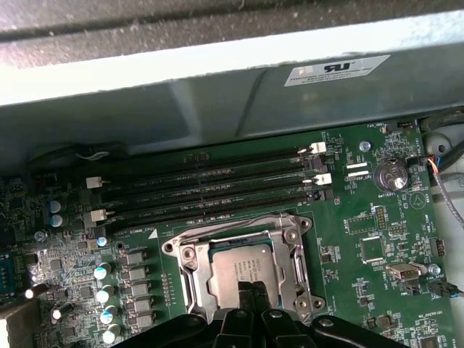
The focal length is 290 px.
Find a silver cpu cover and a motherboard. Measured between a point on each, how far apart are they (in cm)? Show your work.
Silver cpu cover: pixel (268, 255), depth ≈ 18.9 cm
Motherboard: pixel (123, 246), depth ≈ 19.1 cm
Offset across the image ≈ 9.7 cm
Depth offset = 19.1 - 18.9 = 0.2 cm
Distance = √(offset across the image² + depth offset²) = √(9.7² + 0.2²) = 9.7 cm
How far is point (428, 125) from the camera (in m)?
0.196
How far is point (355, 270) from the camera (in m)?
0.200
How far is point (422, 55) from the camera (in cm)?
9.1
